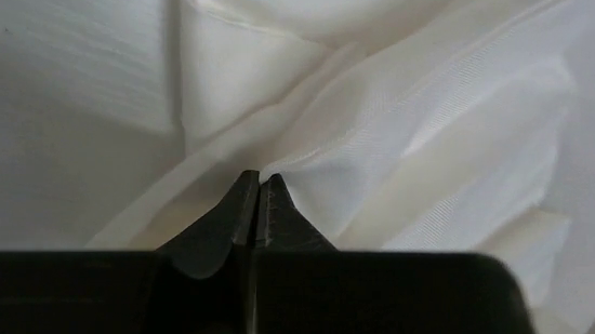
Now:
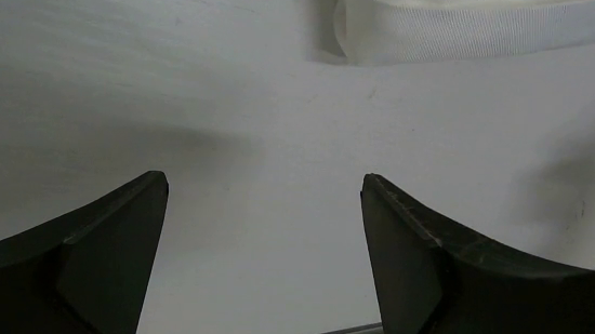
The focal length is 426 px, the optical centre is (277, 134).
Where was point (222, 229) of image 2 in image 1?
out of view
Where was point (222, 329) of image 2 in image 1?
out of view
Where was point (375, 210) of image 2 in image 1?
on the gripper
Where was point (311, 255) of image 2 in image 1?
out of view
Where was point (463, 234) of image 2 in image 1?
on the gripper
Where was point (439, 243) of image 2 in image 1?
on the gripper
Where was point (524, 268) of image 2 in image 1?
on the gripper
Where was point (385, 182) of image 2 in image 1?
on the gripper
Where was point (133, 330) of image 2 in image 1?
on the gripper
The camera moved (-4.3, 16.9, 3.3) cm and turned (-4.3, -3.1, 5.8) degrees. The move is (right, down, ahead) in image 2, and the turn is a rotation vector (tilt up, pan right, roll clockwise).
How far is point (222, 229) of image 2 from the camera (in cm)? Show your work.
Same point in image 1: out of view, so can't triangulate
Estimated depth ≈ 24.1 cm
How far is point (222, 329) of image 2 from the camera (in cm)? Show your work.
Same point in image 1: out of view, so can't triangulate
Estimated depth ≈ 28.2 cm
